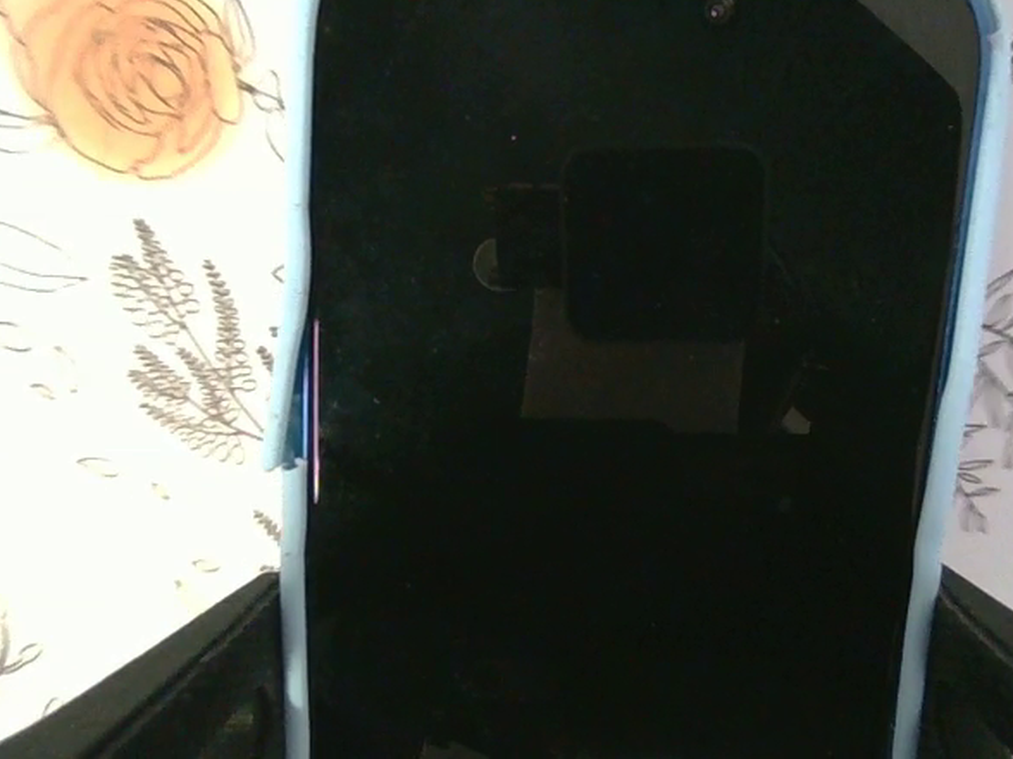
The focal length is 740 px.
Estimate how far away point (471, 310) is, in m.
0.083
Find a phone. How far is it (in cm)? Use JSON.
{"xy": [645, 135], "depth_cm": 8.1}
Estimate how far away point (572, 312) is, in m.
0.085
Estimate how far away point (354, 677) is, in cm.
8.8
